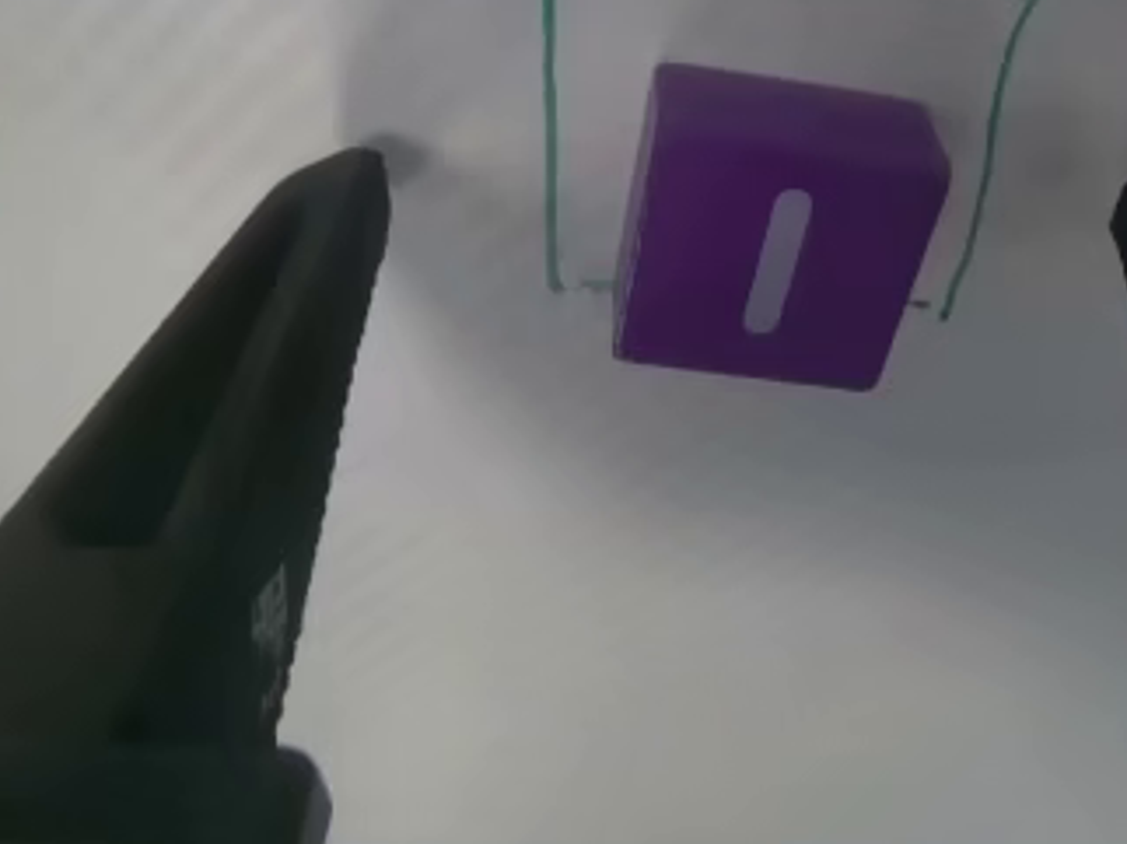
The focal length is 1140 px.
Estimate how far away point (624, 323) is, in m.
0.121
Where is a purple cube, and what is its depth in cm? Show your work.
Location: (789, 194)
Endpoints: (631, 208), (922, 253)
Size in pixels = sqrt((922 - 631)**2 + (253 - 208)**2) = 294 px
Actual size ~ 3.0 cm
Depth = focal length * actual size / size in pixels = 1140 * 3.0 / 294 = 11.6 cm
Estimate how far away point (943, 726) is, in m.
0.186
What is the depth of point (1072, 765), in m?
0.193
